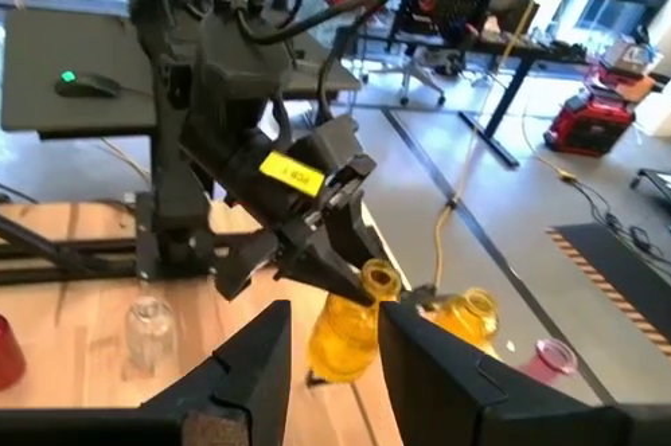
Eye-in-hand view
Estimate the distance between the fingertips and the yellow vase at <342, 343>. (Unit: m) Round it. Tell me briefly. Something like 0.27 m.
